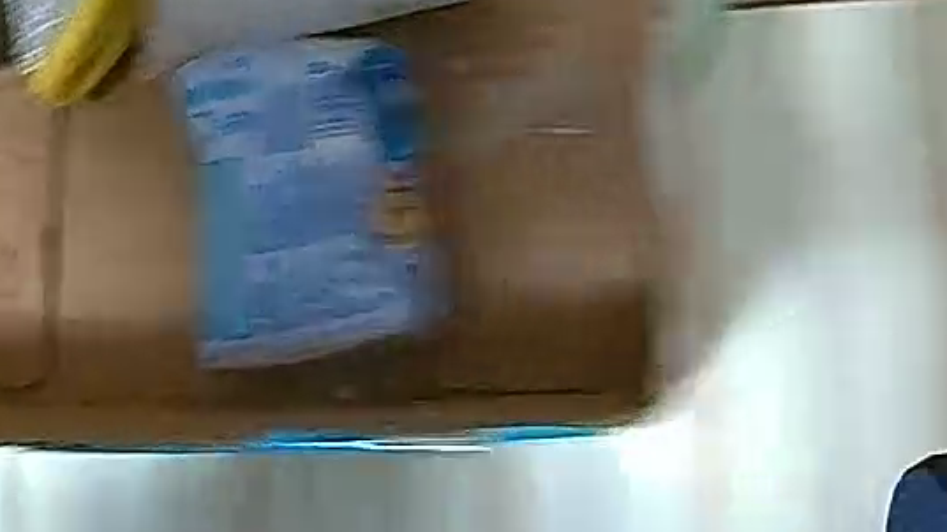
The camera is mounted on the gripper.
Is the measured width of the blue packet at (318, 254) below 4 cm? no
Tell me which way the blue packet at (318, 254) should move sideways to be centred in the frame. right
